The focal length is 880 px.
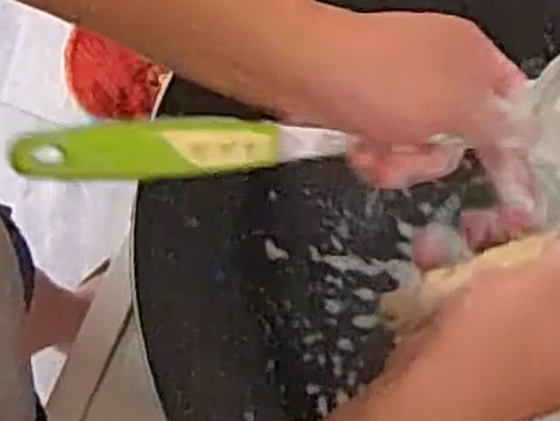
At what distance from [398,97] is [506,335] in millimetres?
112

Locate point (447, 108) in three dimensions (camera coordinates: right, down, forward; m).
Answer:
(0.076, -0.047, 0.403)

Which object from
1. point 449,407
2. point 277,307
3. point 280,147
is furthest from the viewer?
point 277,307

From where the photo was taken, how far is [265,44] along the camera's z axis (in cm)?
38.2

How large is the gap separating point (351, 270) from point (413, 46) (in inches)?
10.08

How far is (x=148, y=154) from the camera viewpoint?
0.385 meters

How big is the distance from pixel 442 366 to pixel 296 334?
0.737 feet

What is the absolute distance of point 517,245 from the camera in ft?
1.418

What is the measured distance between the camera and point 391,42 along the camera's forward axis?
404mm

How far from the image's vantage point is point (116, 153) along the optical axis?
1.253ft

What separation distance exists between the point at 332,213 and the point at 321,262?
0.035 meters

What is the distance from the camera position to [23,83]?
1435 millimetres

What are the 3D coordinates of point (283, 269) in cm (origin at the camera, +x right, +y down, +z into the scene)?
(0.2, 3.9, 59.7)

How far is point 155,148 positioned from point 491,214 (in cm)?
18.6

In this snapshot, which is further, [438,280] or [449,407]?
[438,280]

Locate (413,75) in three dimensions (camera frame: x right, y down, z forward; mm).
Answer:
(61, -61, 402)

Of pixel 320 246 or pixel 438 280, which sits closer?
pixel 438 280

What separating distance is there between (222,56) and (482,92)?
124 mm

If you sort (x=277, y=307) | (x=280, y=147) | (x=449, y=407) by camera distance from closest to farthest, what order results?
(x=449, y=407) < (x=280, y=147) < (x=277, y=307)

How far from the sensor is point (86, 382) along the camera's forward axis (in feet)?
1.879

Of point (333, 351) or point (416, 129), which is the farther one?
point (333, 351)

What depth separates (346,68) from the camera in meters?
0.391

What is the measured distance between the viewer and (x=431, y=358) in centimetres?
38.0
